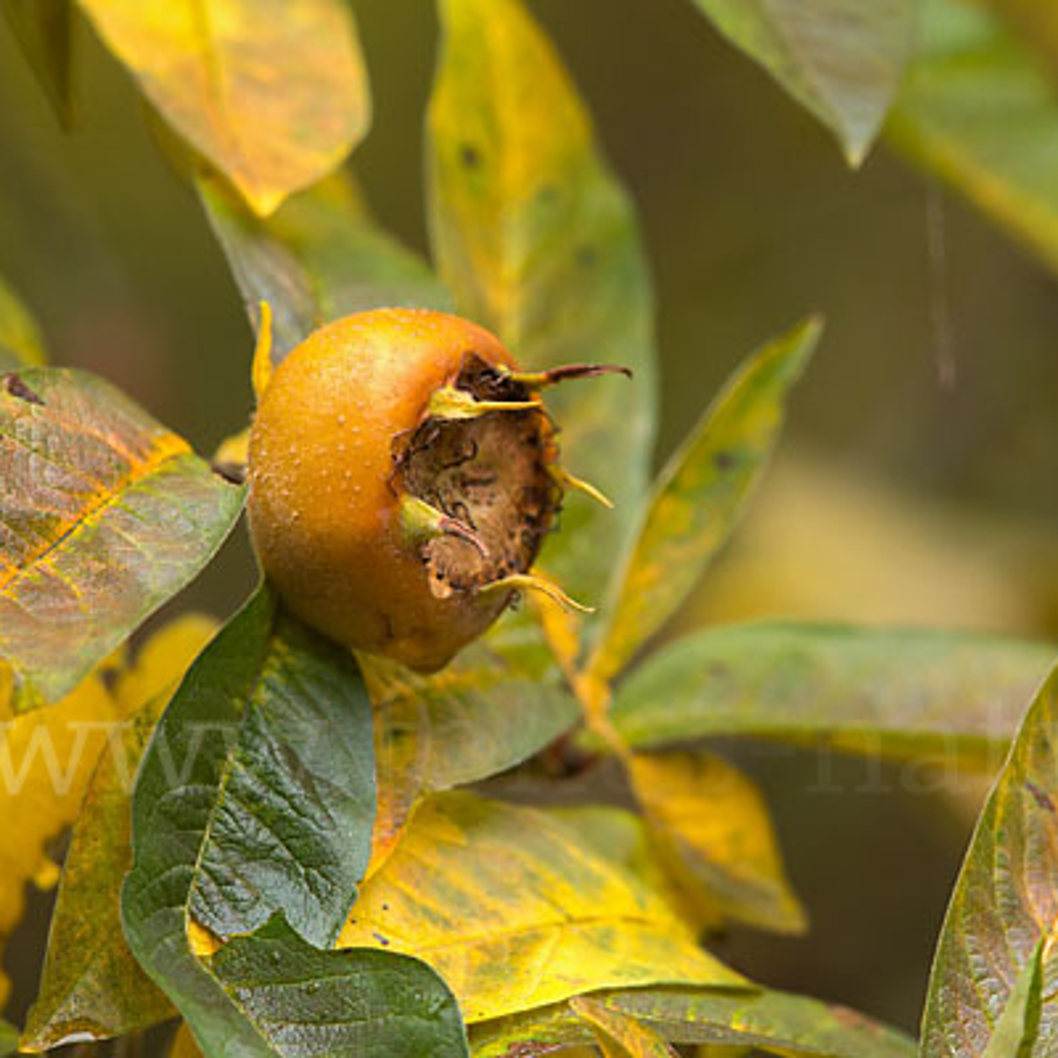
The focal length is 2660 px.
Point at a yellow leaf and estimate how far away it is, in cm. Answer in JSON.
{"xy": [519, 911], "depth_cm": 25.3}
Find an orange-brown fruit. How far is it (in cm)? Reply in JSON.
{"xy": [400, 482], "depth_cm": 24.4}
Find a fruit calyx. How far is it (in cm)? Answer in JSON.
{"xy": [485, 480], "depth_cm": 25.6}
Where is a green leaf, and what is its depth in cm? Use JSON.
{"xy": [953, 718], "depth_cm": 30.2}
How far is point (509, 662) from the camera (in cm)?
27.8
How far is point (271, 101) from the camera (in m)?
0.29
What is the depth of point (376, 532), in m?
0.24
